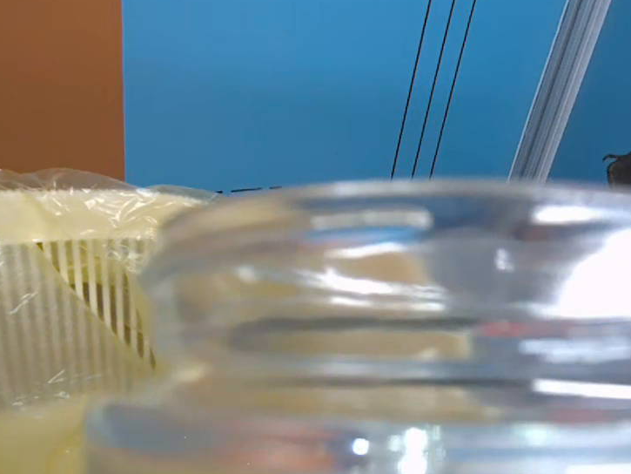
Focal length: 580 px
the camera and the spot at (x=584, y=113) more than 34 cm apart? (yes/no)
yes
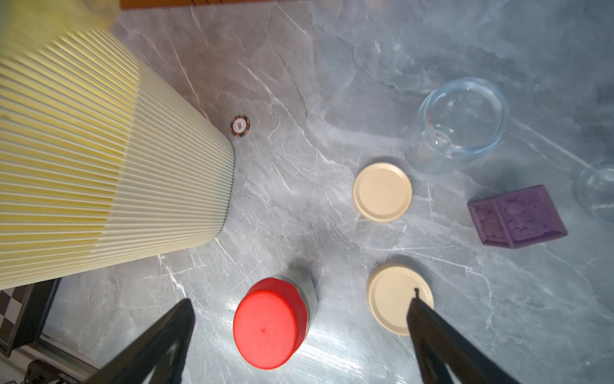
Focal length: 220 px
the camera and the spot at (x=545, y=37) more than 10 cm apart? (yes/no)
yes
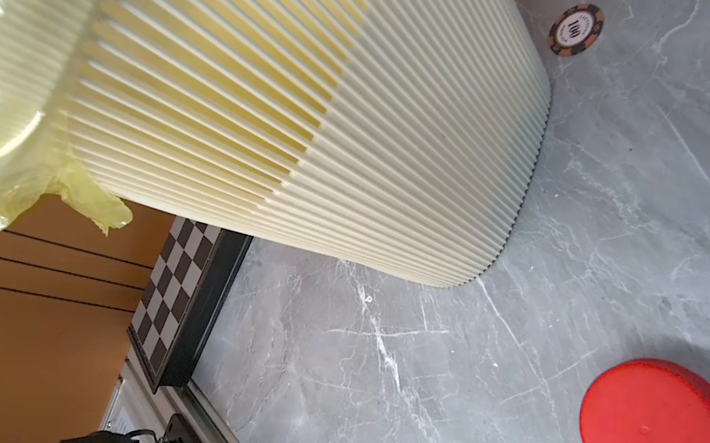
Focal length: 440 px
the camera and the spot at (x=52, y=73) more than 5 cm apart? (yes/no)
yes
